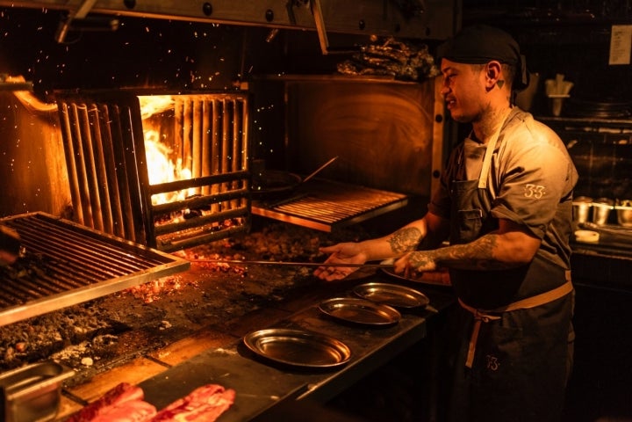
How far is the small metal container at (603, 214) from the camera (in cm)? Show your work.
Edge pixels: (603, 199), (603, 225)
Physical size ≈ 21.7 cm
Size in the image = 225 − 199 = 26 px
Focal length ≈ 610 px
Distance = focal length × physical size / size in the image = 610 × 21.7 / 26 = 509.1 cm
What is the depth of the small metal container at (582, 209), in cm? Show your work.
Edge pixels: (582, 196), (582, 223)
Physical size ≈ 23.1 cm
Size in the image = 223 − 196 = 27 px
Distance = focal length × physical size / size in the image = 610 × 23.1 / 27 = 521.9 cm
